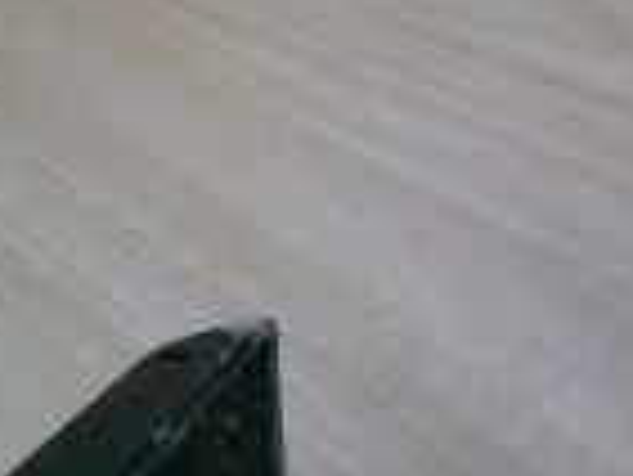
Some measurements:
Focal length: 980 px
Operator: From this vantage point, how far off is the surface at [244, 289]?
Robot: 17.4 centimeters from the camera.
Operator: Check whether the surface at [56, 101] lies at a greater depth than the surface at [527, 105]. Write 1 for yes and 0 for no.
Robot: 1
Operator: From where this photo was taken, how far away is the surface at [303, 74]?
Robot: It's 20.4 centimeters away.
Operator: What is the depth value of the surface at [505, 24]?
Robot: About 19.8 centimeters from the camera.
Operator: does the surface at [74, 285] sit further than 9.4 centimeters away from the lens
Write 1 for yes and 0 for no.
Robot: 1
